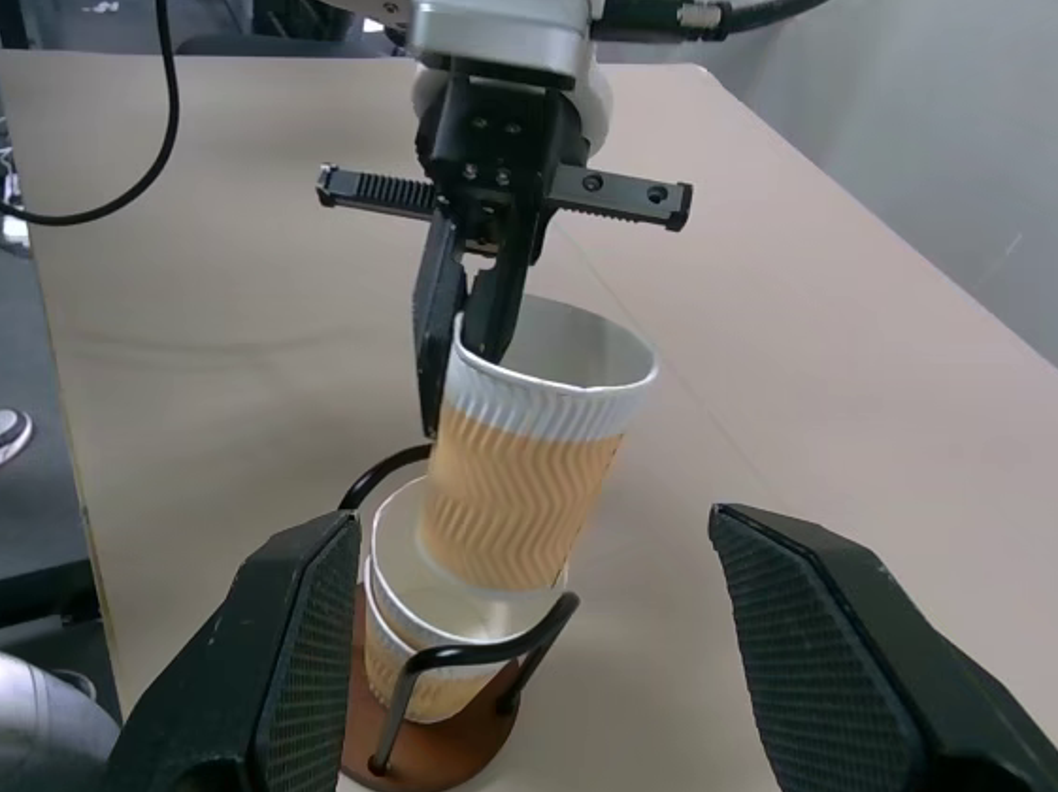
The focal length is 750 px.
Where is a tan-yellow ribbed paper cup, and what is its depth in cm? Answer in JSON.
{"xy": [534, 423], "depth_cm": 20.2}
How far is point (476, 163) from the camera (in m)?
0.210
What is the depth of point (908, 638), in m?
0.069
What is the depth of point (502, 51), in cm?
19.4
